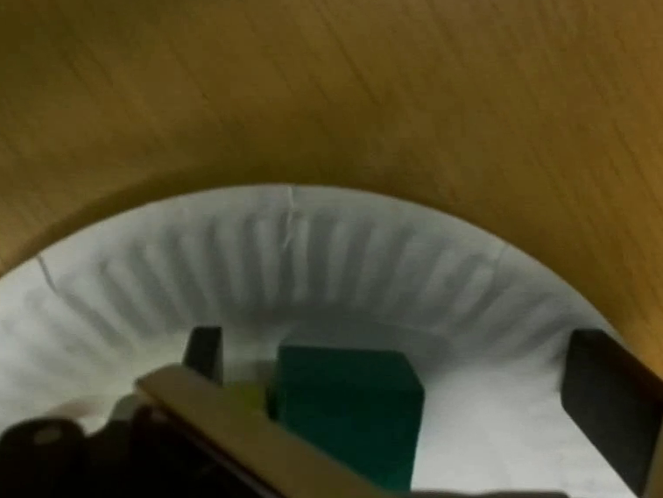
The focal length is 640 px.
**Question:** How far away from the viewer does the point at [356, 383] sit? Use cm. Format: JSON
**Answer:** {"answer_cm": 15.3}

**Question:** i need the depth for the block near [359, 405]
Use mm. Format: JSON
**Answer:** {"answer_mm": 151}

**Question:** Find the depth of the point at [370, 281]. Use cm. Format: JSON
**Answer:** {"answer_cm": 16.6}

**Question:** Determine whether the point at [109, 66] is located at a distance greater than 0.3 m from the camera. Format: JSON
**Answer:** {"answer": false}

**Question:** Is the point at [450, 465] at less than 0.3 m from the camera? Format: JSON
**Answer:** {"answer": true}

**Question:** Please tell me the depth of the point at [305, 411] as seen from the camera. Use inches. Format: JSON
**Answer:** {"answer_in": 5.9}

